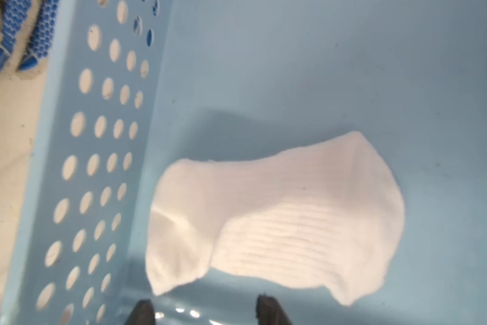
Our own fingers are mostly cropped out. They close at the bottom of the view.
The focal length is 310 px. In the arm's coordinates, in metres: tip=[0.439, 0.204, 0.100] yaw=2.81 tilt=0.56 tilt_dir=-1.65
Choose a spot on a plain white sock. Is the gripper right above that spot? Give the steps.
Plain white sock: at (274, 213)
Going straight down, the gripper lands at: (224, 258)
Offset right in the image: about 0.025 m
Offset up in the image: about 0.021 m
Image right, in the arm's axes = (cos(yaw), sin(yaw)) = (cos(2.81), sin(2.81)) = (-0.946, 0.326)
Image up, in the arm's axes = (-sin(yaw), cos(yaw)) = (-0.326, -0.946)
Move = offset right * image right + offset up * image up = 0.025 * (-0.946, 0.326) + 0.021 * (-0.326, -0.946) = (-0.030, -0.012) m
Goal = tip + move = (0.439, 0.204) + (-0.030, -0.012) = (0.409, 0.192) m
Distance to move = sqrt((-0.030)^2 + (-0.012)^2) = 0.032 m
Lined up (within 0.02 m)? 0.032 >= 0.02, so no
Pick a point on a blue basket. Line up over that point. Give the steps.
Blue basket: at (102, 109)
Going straight down, the gripper lands at: (224, 258)
Offset right in the image: about -0.045 m
Offset up in the image: about 0.064 m
Image right, in the arm's axes = (cos(yaw), sin(yaw)) = (cos(2.81), sin(2.81)) = (-0.946, 0.326)
Image up, in the arm's axes = (-sin(yaw), cos(yaw)) = (-0.326, -0.946)
Move = offset right * image right + offset up * image up = -0.045 * (-0.946, 0.326) + 0.064 * (-0.326, -0.946) = (0.022, -0.075) m
Goal = tip + move = (0.439, 0.204) + (0.022, -0.075) = (0.461, 0.129) m
Distance to move = sqrt(0.022^2 + (-0.075)^2) = 0.078 m
Lined up already (within 0.02 m)? 0.078 >= 0.02, so no
